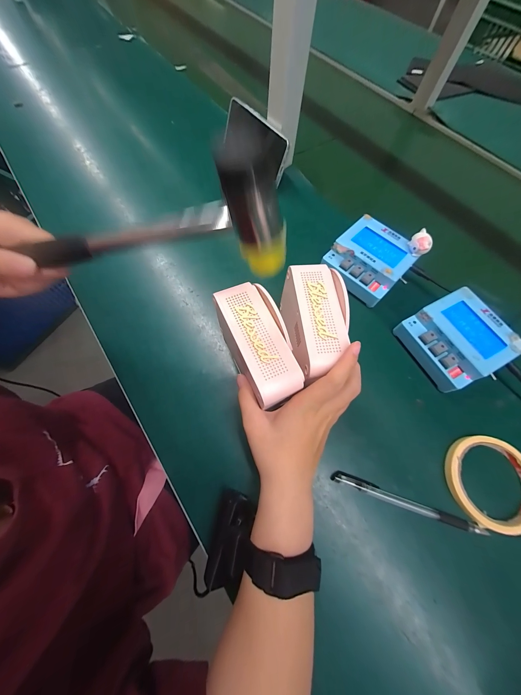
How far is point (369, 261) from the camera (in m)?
0.327
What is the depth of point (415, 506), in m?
0.249
